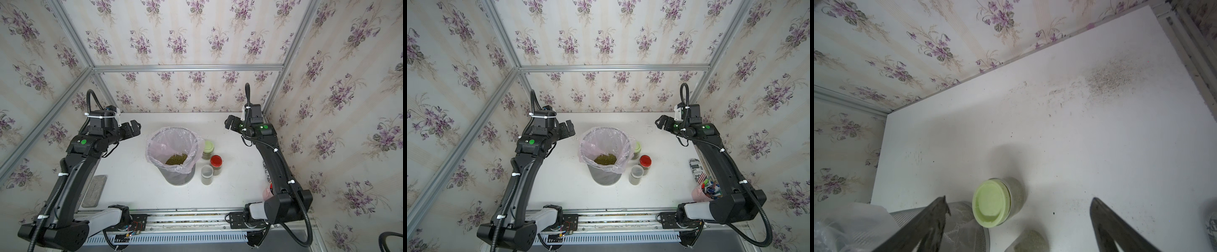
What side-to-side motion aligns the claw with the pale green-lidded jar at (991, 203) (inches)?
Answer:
Left by 2.1 inches
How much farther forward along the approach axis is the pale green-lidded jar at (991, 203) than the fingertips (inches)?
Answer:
~4.9 inches
